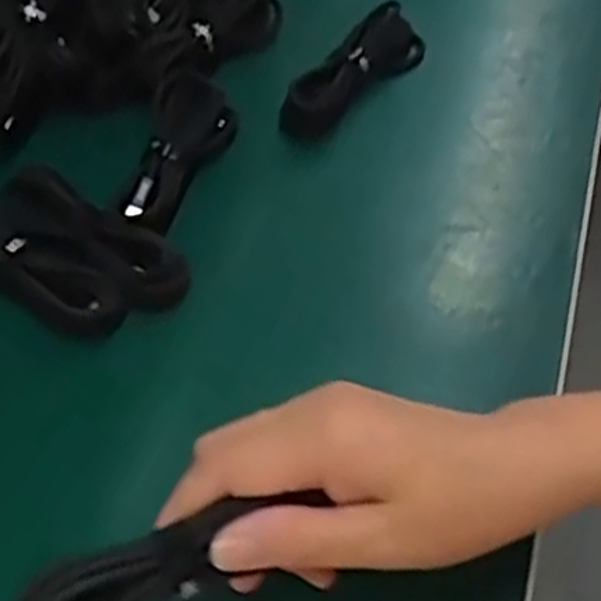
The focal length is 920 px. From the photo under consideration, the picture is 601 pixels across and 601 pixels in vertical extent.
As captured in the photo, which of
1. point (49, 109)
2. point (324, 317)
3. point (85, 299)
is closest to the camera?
point (85, 299)

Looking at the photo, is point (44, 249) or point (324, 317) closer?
point (44, 249)

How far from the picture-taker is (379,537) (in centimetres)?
29.5

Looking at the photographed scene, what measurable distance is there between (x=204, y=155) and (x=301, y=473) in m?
0.269

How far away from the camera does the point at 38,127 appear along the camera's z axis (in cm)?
52.1

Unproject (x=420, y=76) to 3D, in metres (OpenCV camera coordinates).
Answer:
(0.071, -0.133, 0.553)

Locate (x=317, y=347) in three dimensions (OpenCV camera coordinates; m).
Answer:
(0.012, 0.033, 0.642)

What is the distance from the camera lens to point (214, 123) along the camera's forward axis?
517 millimetres

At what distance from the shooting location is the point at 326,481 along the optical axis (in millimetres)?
298

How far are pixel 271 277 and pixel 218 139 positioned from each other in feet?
0.404

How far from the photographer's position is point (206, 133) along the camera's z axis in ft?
1.700

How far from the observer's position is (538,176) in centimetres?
49.6

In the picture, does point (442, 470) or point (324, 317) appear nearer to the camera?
point (442, 470)

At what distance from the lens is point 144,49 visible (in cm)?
52.2

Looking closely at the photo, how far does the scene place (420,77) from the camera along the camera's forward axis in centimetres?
55.3

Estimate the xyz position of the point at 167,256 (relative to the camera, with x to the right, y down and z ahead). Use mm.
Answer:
(-63, -21, 440)

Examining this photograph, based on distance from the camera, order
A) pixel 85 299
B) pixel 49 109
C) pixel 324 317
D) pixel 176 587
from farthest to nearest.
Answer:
1. pixel 324 317
2. pixel 49 109
3. pixel 85 299
4. pixel 176 587

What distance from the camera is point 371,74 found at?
53.7cm

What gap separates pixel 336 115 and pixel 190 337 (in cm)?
21.2

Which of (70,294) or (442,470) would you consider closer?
(442,470)

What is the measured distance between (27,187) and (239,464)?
0.737ft

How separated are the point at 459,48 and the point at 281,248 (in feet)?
0.539

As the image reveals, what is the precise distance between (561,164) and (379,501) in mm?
270
